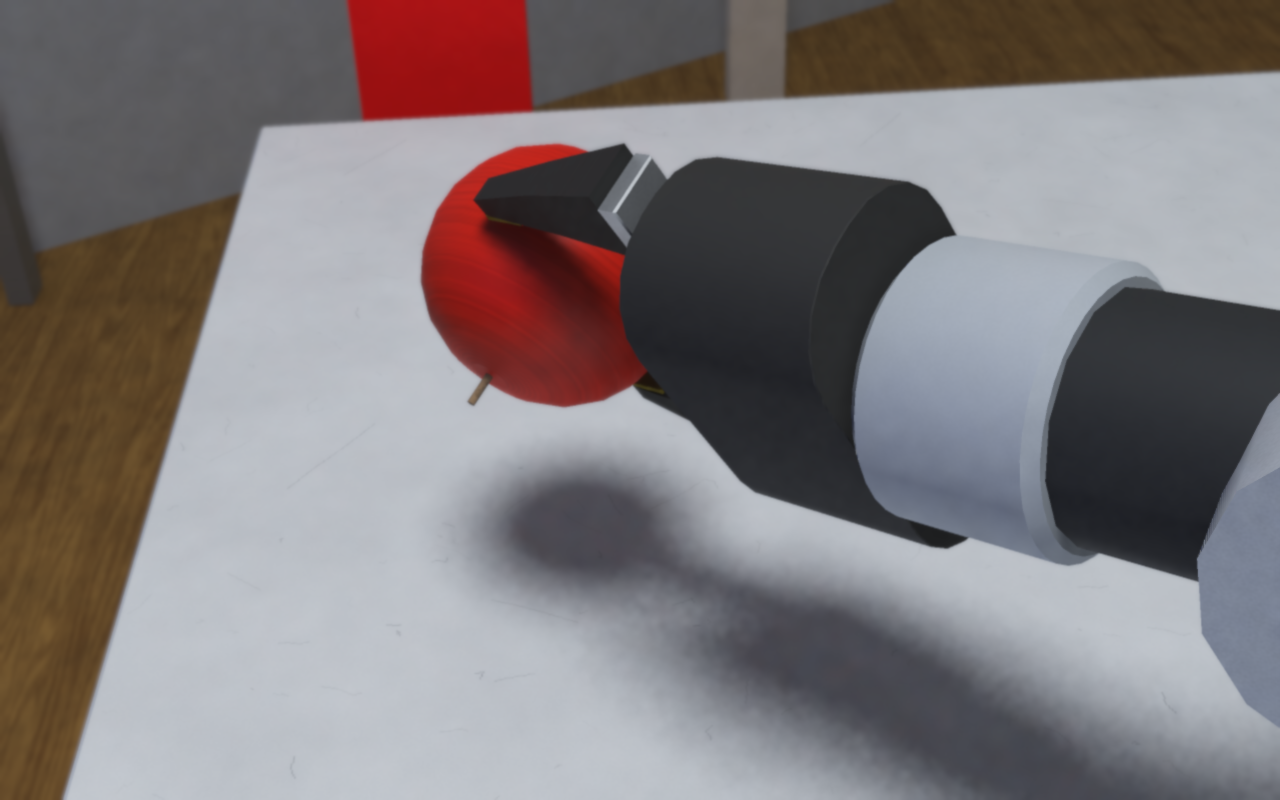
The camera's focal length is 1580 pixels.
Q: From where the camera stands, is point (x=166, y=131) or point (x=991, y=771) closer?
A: Point (x=991, y=771)
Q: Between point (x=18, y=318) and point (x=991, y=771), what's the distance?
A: About 228.9 centimetres
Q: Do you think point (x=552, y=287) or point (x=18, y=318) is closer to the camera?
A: Point (x=552, y=287)
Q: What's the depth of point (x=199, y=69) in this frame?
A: About 268.1 centimetres
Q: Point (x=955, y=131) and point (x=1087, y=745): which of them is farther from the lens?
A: Point (x=955, y=131)
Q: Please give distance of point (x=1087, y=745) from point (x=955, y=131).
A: About 44.9 centimetres
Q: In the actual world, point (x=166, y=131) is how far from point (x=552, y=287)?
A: About 243.2 centimetres
